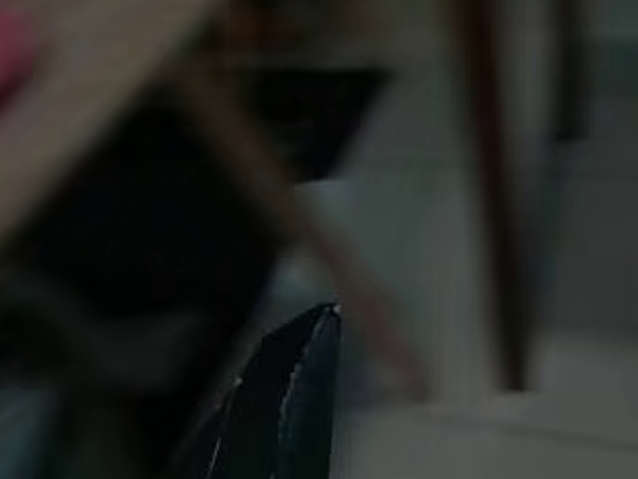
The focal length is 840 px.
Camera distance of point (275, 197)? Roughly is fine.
The depth at point (275, 197) is 0.83 meters.
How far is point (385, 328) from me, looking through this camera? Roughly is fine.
The depth at point (385, 328) is 0.97 meters.
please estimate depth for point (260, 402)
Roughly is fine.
The z-distance from the camera to point (260, 402) is 0.09 meters.
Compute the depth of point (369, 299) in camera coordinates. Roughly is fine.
Seen from the camera, point (369, 299) lies at a depth of 0.94 meters.
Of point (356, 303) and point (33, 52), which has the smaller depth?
Of point (356, 303) and point (33, 52), the lower depth value goes to point (33, 52).
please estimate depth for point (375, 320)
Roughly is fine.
Relative to the camera, point (375, 320) sits at a depth of 0.95 meters.
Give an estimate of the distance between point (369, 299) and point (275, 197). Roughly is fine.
distance from point (369, 299) to point (275, 197) is roughly 0.18 meters
